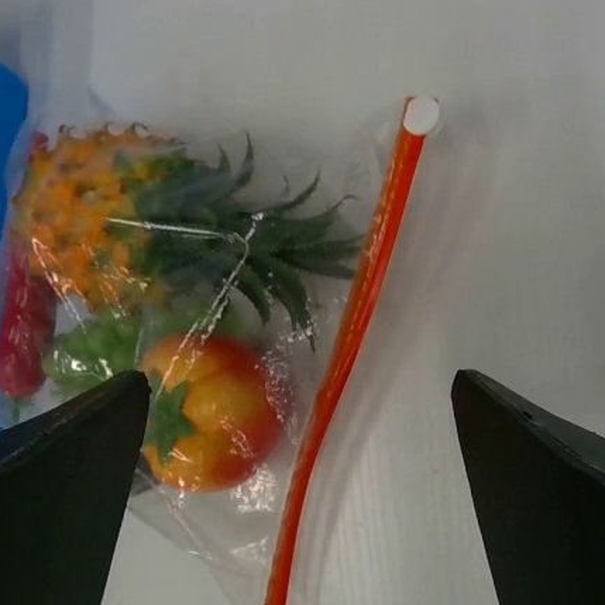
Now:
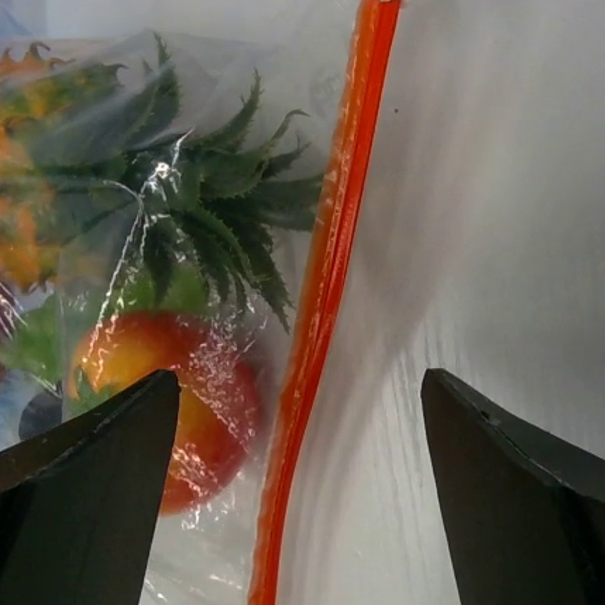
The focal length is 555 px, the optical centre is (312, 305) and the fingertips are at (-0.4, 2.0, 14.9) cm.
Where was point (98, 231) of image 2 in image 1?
[177, 267]
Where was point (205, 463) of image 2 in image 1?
[253, 446]
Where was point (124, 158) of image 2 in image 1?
[213, 215]
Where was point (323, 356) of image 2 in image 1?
[350, 367]
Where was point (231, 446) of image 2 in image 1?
[272, 434]
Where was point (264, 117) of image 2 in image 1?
[318, 196]
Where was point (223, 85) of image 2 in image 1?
[288, 172]
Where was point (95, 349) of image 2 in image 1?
[185, 351]
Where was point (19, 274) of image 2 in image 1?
[101, 295]
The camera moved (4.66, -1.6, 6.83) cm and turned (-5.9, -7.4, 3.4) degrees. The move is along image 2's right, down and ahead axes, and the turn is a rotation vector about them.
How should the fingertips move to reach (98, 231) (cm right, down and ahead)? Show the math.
In image 1: (177, 267)
Lens distortion: small
With the camera's turn undone = (177, 267) rotated by (5.9, 7.4, -3.4) degrees = (246, 216)
Shift in x = 246 - 98 = 148 px
Pixels from centre = 246 - 312 = -66 px
Depth = (focal length · move right - pixels from centre · move ahead) / shift = (555 · 4.66 - (-66) · 6.83) / 148 = (2586.3 - (-450.78)) / 148 = 3037.08 / 148 = 20.5 cm
Right of the camera = (x - centre x) · depth / focal length = (98 - 312) · 20.5 / 555 = -7.9 cm
Down from the camera = (y - centre y) · depth / focal length = (231 - 305) · 20.5 / 555 = -2.7 cm
Offset = (right, down, depth) - fingertips = (-7.9, -2.7, 20.5) - (-0.4, 2.0, 14.9) = (-7.5, -4.7, 5.6) cm
Is that point where the fingertips would close? no
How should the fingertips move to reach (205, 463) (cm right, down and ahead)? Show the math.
In image 1: (253, 446)
Lens distortion: small
With the camera's turn undone = (253, 446) rotated by (5.9, 7.4, -3.4) degrees = (332, 387)
Shift in x = 332 - 205 = 127 px
Pixels from centre = 332 - 312 = 20 px
Depth = (focal length · move right - pixels from centre · move ahead) / shift = (555 · 4.66 - 20 · 6.83) / 127 = (2586.3 - 136.6) / 127 = 2449.7 / 127 = 19.3 cm
Right of the camera = (x - centre x) · depth / focal length = (205 - 312) · 19.3 / 555 = -3.7 cm
Down from the camera = (y - centre y) · depth / focal length = (463 - 305) · 19.3 / 555 = 5.5 cm
Offset = (right, down, depth) - fingertips = (-3.7, 5.5, 19.3) - (-0.4, 2.0, 14.9) = (-3.3, 3.5, 4.4) cm
Is that point where the fingertips would close? no
